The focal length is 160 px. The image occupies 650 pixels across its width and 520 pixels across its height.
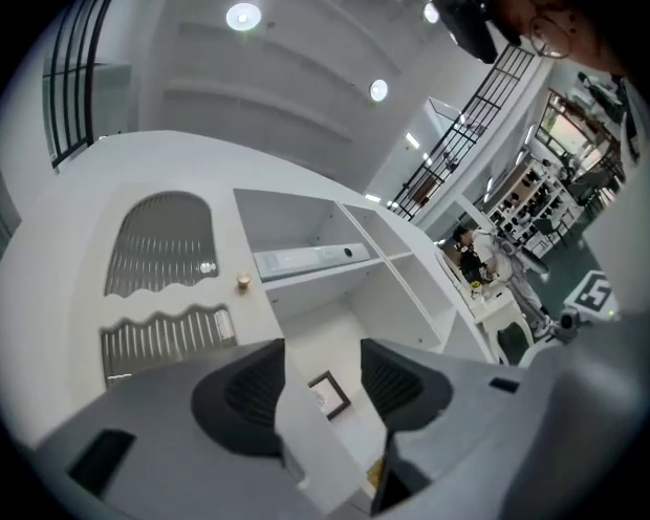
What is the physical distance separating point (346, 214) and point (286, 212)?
0.22 meters

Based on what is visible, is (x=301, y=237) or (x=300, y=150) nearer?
(x=301, y=237)

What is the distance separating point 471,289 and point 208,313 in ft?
8.26

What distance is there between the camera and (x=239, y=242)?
263mm

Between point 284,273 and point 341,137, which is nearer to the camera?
point 284,273

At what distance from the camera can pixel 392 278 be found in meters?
0.47

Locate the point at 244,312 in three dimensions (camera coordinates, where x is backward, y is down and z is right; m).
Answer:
(-0.194, 0.071, -0.108)

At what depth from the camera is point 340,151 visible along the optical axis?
4.65 m

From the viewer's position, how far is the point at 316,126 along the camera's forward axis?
12.318ft

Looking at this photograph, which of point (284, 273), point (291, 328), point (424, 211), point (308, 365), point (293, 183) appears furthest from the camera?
point (424, 211)

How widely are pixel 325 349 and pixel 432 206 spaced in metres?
4.55

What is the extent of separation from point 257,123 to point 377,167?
4003 millimetres

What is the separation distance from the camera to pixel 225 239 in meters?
0.25

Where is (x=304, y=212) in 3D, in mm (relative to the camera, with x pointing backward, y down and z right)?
(-591, -183, -78)

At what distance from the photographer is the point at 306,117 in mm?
3454

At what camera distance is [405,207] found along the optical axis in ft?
14.49

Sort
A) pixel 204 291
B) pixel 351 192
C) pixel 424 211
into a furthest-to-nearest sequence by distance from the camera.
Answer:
1. pixel 424 211
2. pixel 351 192
3. pixel 204 291

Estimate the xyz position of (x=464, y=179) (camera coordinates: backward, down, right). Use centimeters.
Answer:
(-286.0, -196.7, 339.1)

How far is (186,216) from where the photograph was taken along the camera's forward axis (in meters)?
0.24

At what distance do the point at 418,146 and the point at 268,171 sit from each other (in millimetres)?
6136

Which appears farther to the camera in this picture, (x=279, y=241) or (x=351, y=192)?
(x=351, y=192)

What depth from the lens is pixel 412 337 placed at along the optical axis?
17.08 inches

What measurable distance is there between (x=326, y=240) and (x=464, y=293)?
5.963ft
